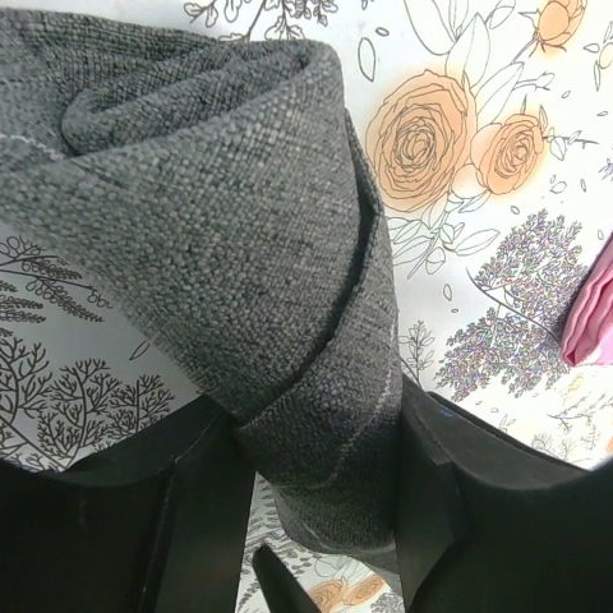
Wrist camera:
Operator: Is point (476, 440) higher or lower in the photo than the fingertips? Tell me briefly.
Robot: Point (476, 440) is lower in the photo.
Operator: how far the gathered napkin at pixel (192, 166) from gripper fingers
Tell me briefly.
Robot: Estimated at 0.086 m.
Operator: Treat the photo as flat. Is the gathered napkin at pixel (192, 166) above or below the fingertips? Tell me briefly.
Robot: The gathered napkin at pixel (192, 166) appears above the fingertips in the photo.
